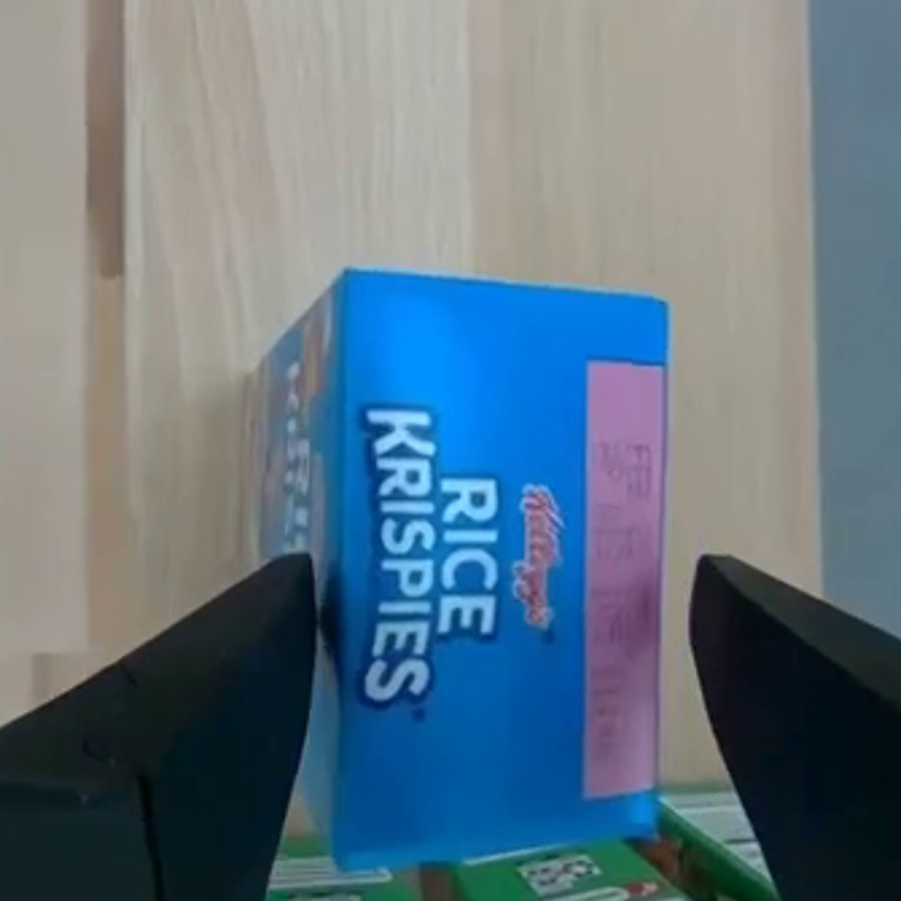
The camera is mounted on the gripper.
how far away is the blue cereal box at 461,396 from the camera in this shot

From the lens, the blue cereal box at 461,396 is about 0.105 metres away.

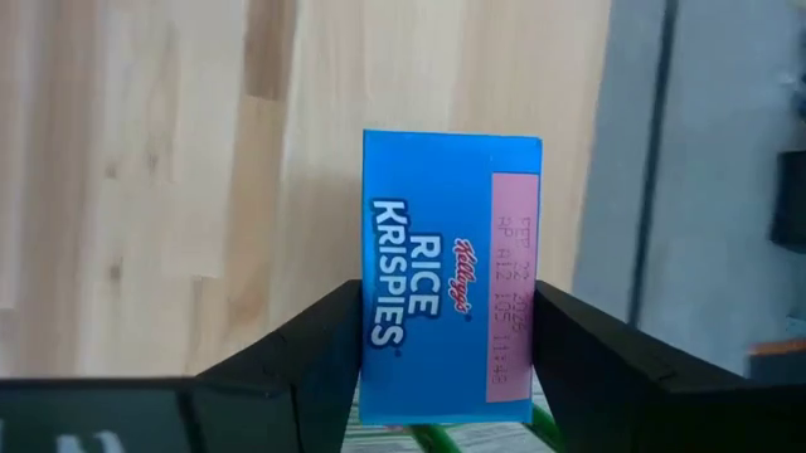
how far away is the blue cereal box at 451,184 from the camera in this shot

From the lens, the blue cereal box at 451,184 is about 0.098 metres away.

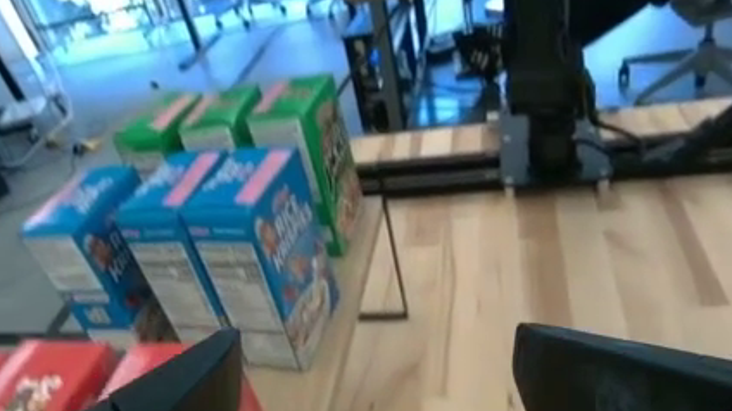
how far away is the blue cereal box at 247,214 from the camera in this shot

From the lens, the blue cereal box at 247,214 is about 0.284 metres away.

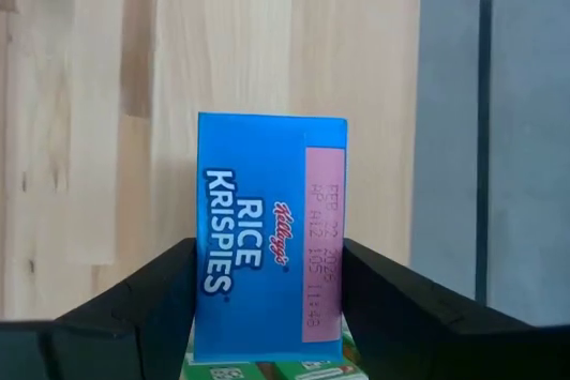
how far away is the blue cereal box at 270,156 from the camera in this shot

From the lens, the blue cereal box at 270,156 is about 0.098 metres away.

